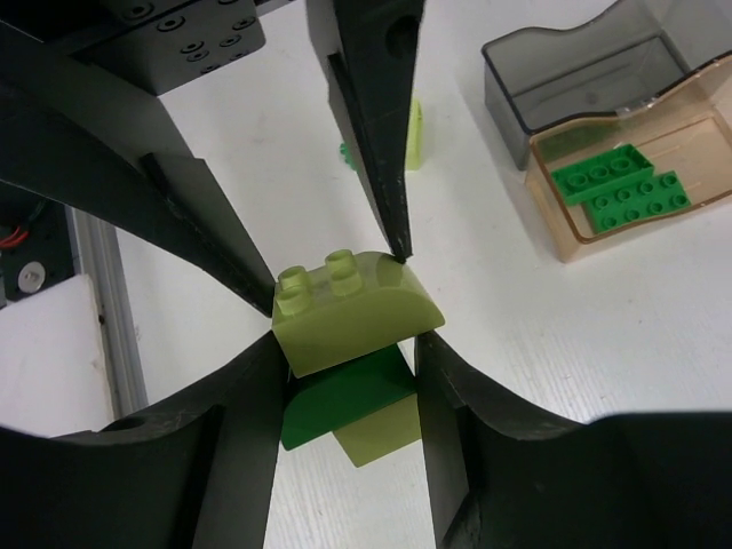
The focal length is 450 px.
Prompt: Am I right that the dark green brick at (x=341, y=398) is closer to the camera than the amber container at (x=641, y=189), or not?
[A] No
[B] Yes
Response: B

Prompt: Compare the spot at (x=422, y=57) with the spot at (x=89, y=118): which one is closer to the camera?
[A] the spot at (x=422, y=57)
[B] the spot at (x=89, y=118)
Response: B

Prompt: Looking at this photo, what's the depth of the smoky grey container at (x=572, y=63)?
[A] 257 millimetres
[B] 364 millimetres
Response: B

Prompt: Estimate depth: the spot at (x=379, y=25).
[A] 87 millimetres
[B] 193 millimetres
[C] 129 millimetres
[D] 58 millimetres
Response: A

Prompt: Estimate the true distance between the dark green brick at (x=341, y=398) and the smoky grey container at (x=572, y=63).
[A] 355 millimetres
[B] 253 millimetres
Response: A

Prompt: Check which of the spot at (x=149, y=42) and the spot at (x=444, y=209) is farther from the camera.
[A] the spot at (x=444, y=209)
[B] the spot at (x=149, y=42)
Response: A

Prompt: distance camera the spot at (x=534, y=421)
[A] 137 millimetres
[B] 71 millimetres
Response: B

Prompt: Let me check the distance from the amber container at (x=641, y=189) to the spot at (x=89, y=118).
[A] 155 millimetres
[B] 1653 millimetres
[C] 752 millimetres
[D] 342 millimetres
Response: D

